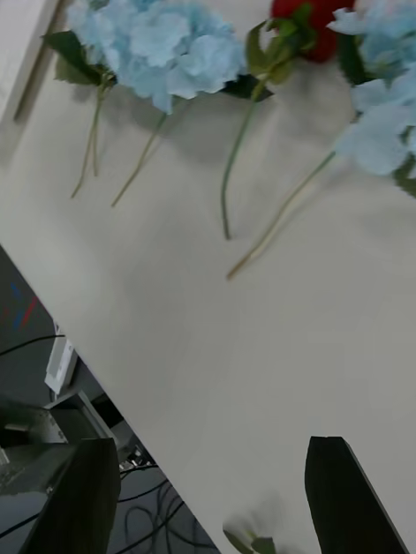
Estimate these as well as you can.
- Is the camera closer to the spot at [196, 66] than to the spot at [344, 65]?
- no
- Is the camera more than 80 inches away from the spot at [52, 385]?
- no
- how far between the spot at [91, 131] and the spot at [389, 197]
Answer in inches.
- It's about 18.2 inches.
- what depth is the spot at [370, 314] at
Answer in inches.
- About 13.3 inches from the camera.
- Please tell me the depth of the spot at [91, 131] as seen from the camera. Answer in inches.
- Roughly 22.2 inches from the viewpoint.
- Q: distance between the spot at [344, 65] and the spot at [52, 385], in inches?
- Roughly 70.8 inches in a straight line.
- Estimate the distance between the camera and the spot at [389, 197]. Answer in inches.
- Approximately 13.1 inches.
